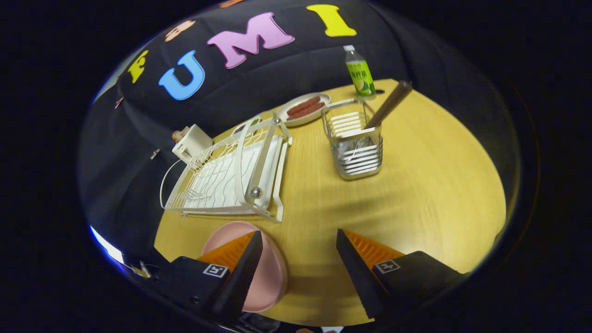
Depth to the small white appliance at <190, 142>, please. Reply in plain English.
The distance from the camera to the small white appliance at <190, 142> is 50.6 centimeters.
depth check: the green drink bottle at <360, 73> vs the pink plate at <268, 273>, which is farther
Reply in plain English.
When the green drink bottle at <360, 73> and the pink plate at <268, 273> are compared by camera distance, the farther is the green drink bottle.
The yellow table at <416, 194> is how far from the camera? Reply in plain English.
The distance from the camera to the yellow table at <416, 194> is 17.5 centimeters.
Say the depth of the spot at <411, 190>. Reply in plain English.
The spot at <411, 190> has a depth from the camera of 18.3 centimeters.
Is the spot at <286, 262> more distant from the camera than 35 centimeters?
no
